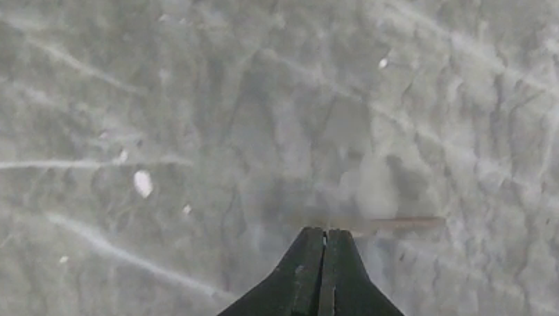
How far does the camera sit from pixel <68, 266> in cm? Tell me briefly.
20.3 cm or so.
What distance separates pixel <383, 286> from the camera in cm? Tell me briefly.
Close to 19.6 cm.
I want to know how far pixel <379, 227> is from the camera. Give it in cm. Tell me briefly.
19.0 cm, roughly.
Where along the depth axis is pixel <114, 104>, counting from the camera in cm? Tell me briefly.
Approximately 18.6 cm.
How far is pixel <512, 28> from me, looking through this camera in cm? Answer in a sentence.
That's 16.9 cm.
